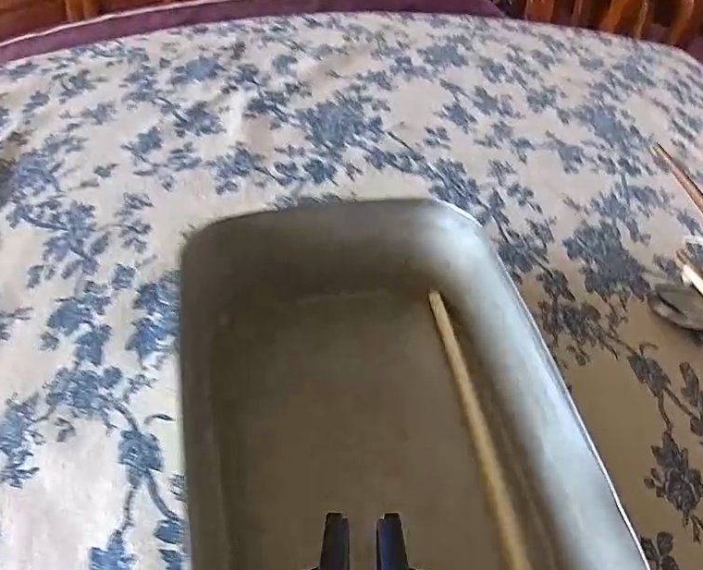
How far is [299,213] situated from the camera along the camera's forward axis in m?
0.236

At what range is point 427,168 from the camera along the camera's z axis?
14.13 inches

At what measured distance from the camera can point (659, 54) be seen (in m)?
0.652

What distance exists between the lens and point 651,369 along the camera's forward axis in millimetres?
248

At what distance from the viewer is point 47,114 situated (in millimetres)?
433

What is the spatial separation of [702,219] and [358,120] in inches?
10.19

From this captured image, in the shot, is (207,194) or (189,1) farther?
(189,1)

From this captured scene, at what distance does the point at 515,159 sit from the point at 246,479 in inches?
11.16

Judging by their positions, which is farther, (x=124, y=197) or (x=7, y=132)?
(x=7, y=132)

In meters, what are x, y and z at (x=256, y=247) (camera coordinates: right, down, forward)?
(-0.040, -0.017, 0.239)

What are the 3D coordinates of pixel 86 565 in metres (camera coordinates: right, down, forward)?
(-0.098, 0.097, 0.171)

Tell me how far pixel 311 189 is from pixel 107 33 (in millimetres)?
863

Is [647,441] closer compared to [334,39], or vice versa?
[647,441]

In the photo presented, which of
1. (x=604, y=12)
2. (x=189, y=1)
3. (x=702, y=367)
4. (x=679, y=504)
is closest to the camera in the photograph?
(x=679, y=504)

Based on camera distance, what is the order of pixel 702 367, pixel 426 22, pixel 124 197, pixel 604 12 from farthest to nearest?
pixel 604 12
pixel 426 22
pixel 124 197
pixel 702 367

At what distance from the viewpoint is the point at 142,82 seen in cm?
46.9

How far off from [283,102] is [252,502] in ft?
1.060

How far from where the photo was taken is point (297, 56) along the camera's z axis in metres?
0.505

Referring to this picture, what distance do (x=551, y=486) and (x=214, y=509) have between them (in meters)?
0.119

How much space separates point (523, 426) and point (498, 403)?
0.071 ft

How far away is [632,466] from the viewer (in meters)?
0.209

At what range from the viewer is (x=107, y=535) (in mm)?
181

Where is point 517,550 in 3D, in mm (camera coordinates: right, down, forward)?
(60, 94, 182)
